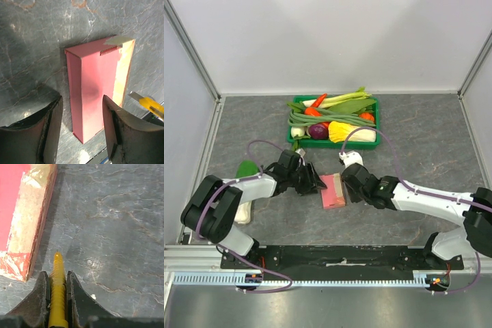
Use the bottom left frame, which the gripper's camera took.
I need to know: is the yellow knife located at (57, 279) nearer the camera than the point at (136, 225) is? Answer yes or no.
yes

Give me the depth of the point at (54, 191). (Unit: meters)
0.231 meters

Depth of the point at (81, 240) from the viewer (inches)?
9.3 inches

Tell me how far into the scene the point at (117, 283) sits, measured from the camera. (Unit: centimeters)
24.2 centimeters

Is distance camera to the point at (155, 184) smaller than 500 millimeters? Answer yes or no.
yes

